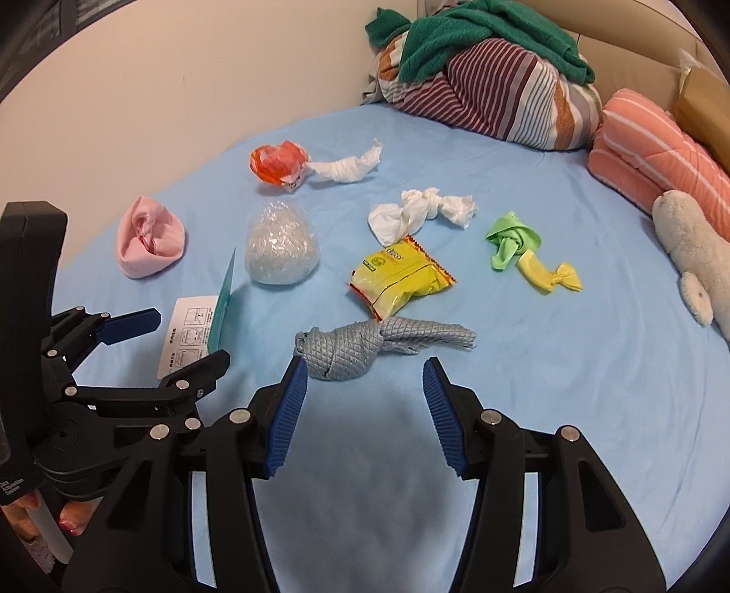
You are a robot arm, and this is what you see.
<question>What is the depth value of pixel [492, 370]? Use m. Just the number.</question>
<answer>0.184</answer>
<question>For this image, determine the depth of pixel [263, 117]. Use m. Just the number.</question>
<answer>0.557</answer>
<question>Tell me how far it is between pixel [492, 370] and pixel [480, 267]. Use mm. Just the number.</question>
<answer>105</answer>
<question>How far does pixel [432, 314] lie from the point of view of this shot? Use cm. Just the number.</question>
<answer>22.0</answer>
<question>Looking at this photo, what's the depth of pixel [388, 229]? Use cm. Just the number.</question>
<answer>27.8</answer>
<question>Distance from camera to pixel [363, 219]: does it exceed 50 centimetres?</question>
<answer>No</answer>
